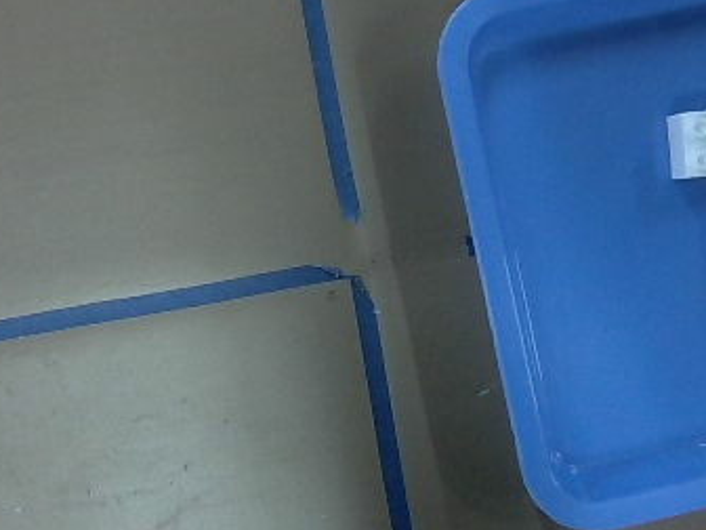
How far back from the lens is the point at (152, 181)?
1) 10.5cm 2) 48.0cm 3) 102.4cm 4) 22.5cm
2) 48.0cm
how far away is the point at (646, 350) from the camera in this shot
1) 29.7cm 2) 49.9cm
2) 49.9cm
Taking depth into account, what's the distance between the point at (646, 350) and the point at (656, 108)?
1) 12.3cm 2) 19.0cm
1) 12.3cm
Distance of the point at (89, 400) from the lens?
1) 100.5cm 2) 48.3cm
2) 48.3cm
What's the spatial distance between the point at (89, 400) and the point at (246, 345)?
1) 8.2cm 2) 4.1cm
1) 8.2cm
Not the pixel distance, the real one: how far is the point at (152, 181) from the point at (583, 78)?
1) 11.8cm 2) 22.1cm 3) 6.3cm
2) 22.1cm
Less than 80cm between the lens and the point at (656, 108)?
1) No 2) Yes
2) Yes
